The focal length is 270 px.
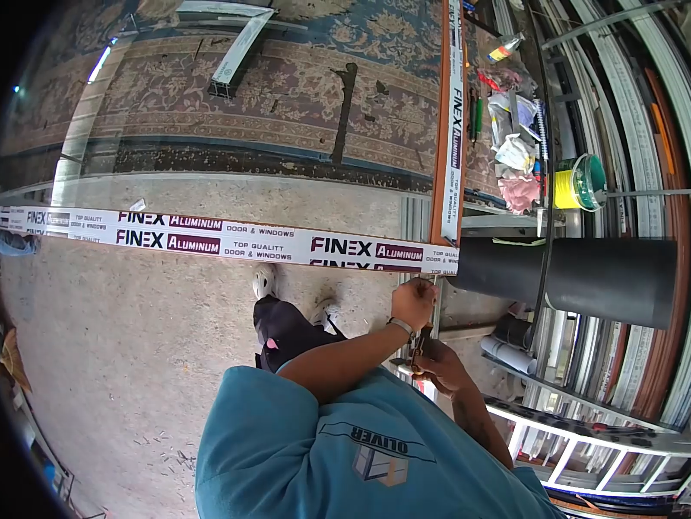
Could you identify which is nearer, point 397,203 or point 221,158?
point 221,158

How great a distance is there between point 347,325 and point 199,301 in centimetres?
72.6

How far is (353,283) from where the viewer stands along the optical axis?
1.31 meters

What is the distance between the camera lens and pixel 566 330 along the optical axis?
1.05m

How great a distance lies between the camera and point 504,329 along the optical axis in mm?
1541

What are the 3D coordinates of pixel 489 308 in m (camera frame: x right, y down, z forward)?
(0.945, 0.333, 1.573)

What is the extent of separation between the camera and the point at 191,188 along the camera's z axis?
992 millimetres

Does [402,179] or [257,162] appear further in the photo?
[402,179]

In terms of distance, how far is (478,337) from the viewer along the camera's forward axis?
1.58 meters

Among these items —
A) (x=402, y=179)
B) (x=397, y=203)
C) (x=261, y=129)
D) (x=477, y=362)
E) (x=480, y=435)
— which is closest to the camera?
(x=480, y=435)

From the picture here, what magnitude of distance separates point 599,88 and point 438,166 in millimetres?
1504

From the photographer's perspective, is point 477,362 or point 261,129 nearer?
point 261,129

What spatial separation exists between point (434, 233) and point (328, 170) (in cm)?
22.9

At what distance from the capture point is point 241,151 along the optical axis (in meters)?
0.43

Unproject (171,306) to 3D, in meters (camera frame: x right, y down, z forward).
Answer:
(-0.808, 0.210, 1.018)

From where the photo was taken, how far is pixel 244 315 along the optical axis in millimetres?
1141

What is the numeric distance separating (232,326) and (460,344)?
133.4 cm

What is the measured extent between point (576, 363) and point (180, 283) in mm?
2007

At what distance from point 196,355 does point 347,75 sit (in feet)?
4.04

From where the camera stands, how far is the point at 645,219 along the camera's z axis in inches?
22.43

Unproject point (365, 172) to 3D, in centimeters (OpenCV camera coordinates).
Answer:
(3.6, -16.9, 50.0)

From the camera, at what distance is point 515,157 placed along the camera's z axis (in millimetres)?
567

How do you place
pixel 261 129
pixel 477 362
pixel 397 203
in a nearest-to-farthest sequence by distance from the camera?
pixel 261 129 → pixel 397 203 → pixel 477 362
